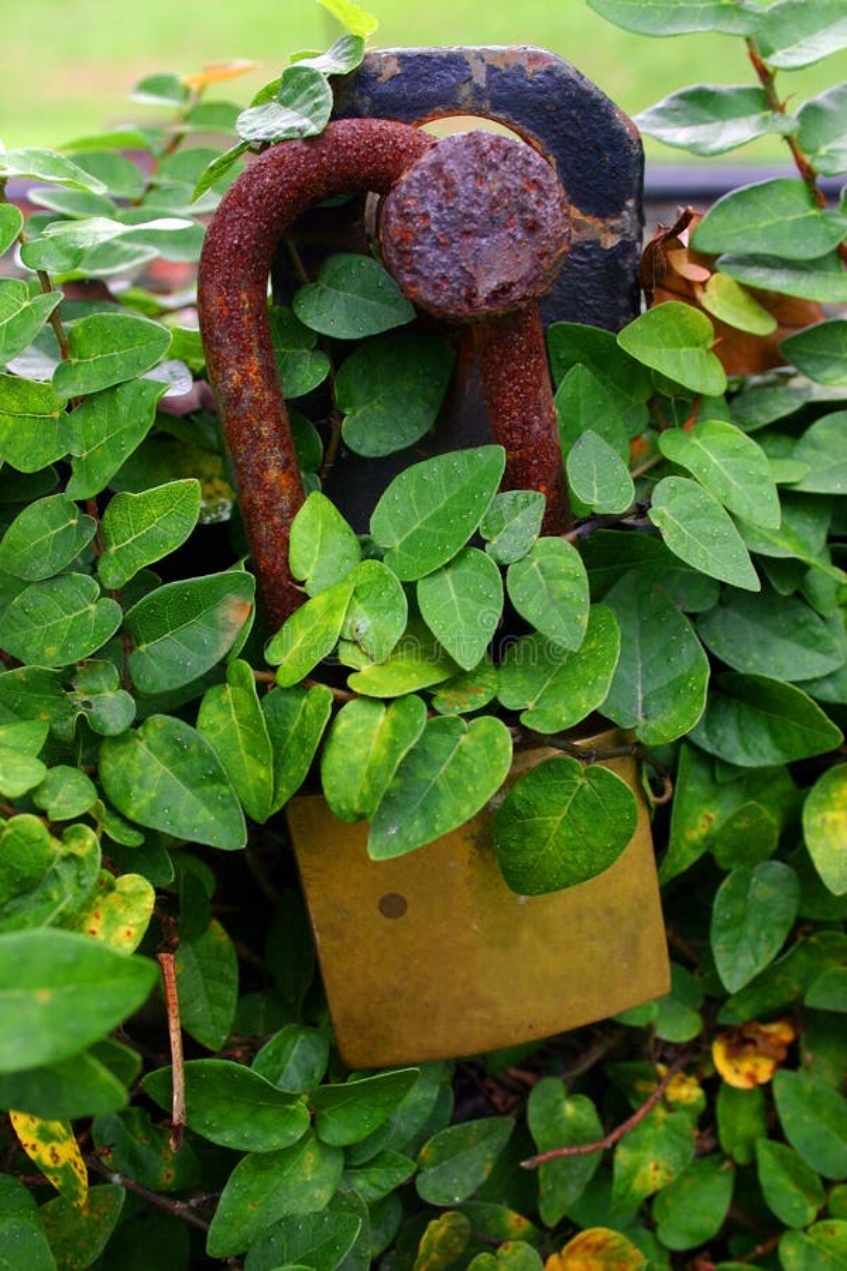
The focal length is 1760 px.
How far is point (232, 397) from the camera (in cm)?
24.9
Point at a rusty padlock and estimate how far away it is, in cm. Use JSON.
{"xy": [453, 888], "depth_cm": 25.8}
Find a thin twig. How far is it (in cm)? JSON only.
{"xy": [174, 1048], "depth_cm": 24.0}
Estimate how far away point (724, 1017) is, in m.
0.30
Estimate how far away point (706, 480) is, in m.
0.26
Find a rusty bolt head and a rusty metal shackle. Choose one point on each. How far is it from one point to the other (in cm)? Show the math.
Rusty bolt head: at (476, 228), depth ≈ 23.8 cm
Rusty metal shackle: at (249, 318), depth ≈ 24.9 cm
Gap across the image ≈ 3.3 cm
Depth gap = 24.9 - 23.8 = 1.1 cm
Total distance = √(gap across the image² + depth gap²) = √(3.3² + 1.1²) = 3.5 cm
